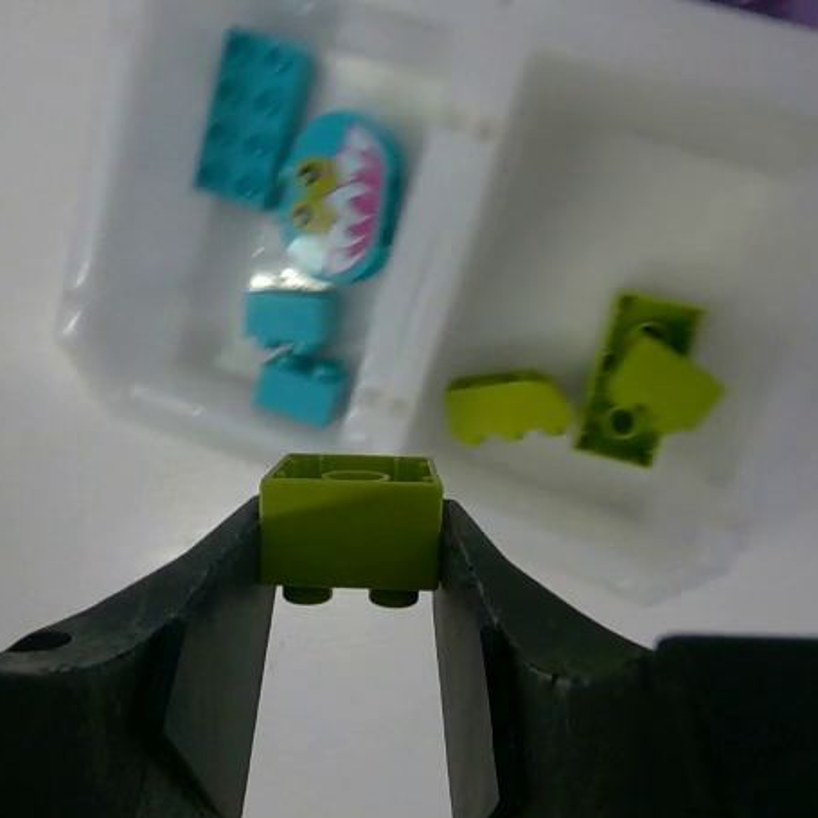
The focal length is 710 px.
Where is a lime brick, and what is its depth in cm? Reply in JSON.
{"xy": [351, 520], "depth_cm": 12.1}
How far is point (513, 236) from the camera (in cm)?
28.1
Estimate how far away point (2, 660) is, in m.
0.066
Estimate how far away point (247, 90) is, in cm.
27.1
